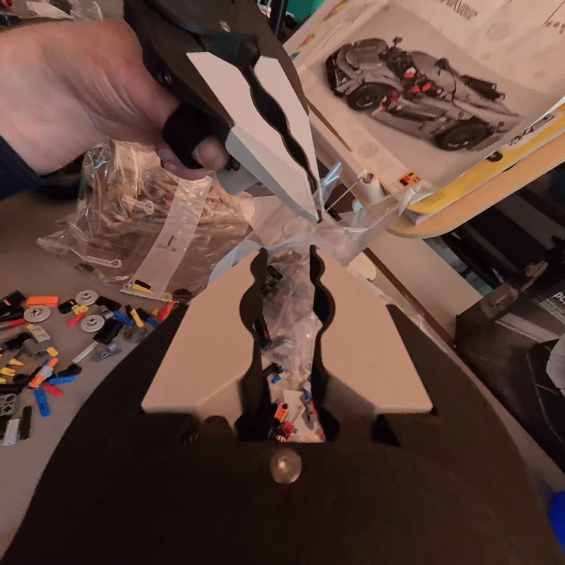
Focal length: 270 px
[INFO] farthest of the surface at [38, 408] and the surface at [57, 252]: the surface at [57, 252]
[INFO] the surface at [456, 402] depth: 6cm
[INFO] the surface at [476, 238] z distance from camera: 112cm
[INFO] the surface at [443, 103] range from camera: 25cm
[INFO] distance from camera to the surface at [349, 187]: 29cm
